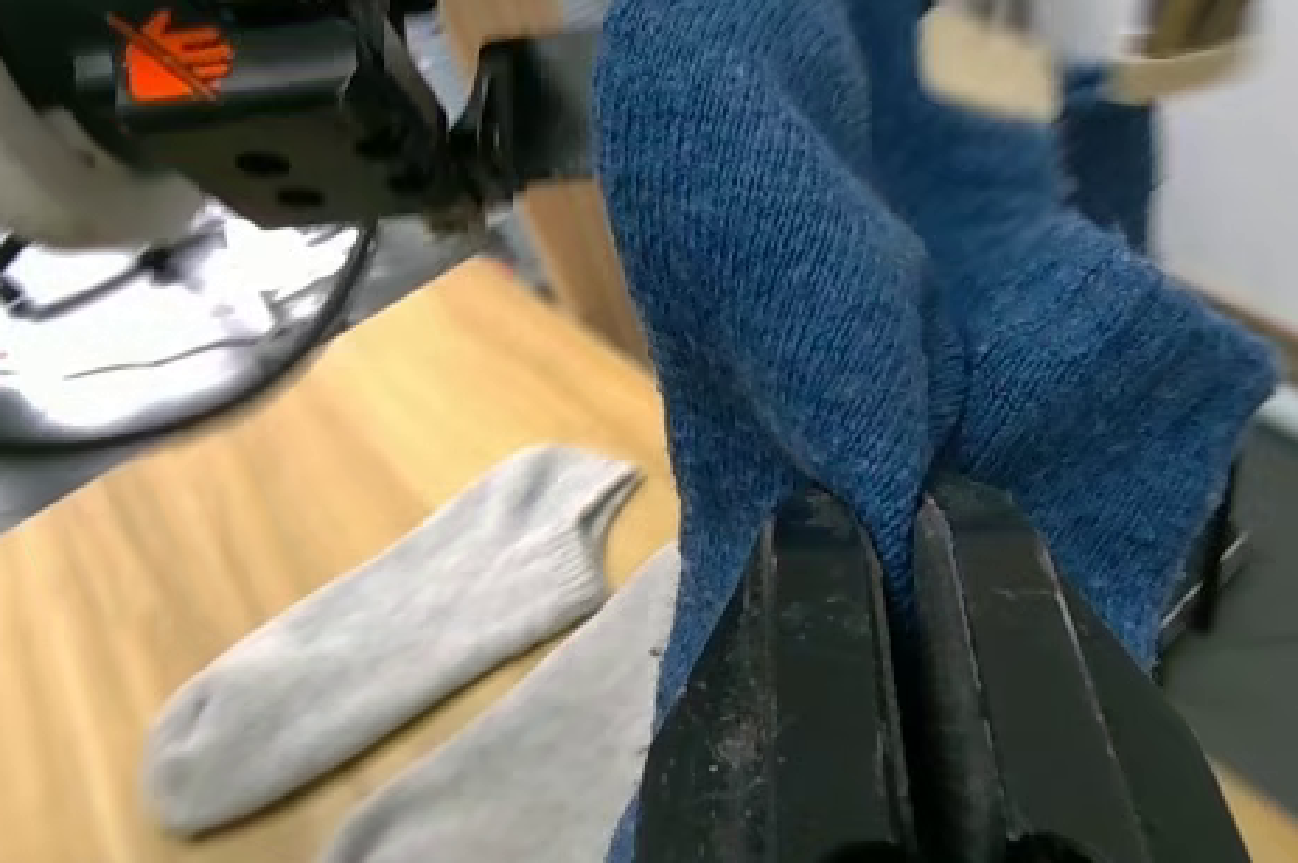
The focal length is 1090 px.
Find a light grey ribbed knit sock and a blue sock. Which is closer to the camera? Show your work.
Light grey ribbed knit sock: pixel (497, 572), depth ≈ 40.0 cm
Blue sock: pixel (878, 301), depth ≈ 10.2 cm
Depths: 10.2 < 40.0
Closer: blue sock
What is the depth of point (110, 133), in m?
0.134
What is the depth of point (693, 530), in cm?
11.7
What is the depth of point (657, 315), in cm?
10.7
